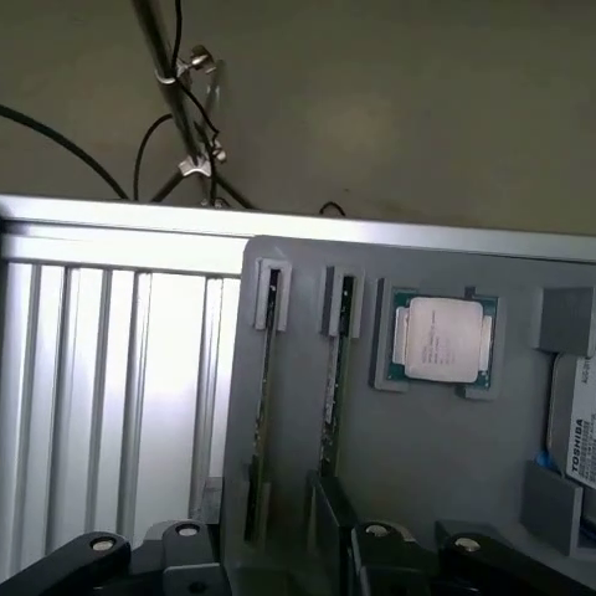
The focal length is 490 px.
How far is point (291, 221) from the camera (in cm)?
26.9
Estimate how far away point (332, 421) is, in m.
0.25
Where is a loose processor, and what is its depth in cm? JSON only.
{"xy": [442, 338], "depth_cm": 24.6}
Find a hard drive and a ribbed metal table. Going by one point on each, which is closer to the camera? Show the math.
Hard drive: at (595, 427), depth: about 21.8 cm
Ribbed metal table: at (109, 385), depth: about 27.2 cm
Depths: 21.8 < 27.2
Closer to the camera: hard drive
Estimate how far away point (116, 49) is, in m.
1.14
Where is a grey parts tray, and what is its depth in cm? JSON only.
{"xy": [431, 497], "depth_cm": 25.9}
